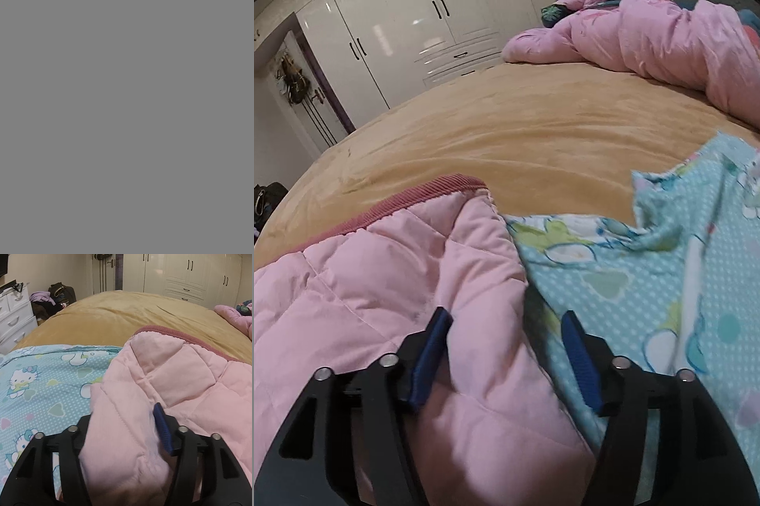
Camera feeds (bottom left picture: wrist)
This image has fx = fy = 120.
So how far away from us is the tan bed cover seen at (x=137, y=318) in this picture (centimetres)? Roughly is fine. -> Looks like 43 centimetres.
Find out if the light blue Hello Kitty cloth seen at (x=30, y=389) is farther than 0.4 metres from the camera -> no
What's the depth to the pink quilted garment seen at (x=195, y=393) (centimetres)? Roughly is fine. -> I'd estimate 11 centimetres.
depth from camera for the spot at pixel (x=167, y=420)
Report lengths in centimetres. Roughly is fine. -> About 9 centimetres.
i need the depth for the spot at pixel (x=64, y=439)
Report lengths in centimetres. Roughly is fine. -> The camera is 6 centimetres from the spot at pixel (x=64, y=439).
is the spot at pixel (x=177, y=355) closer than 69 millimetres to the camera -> no
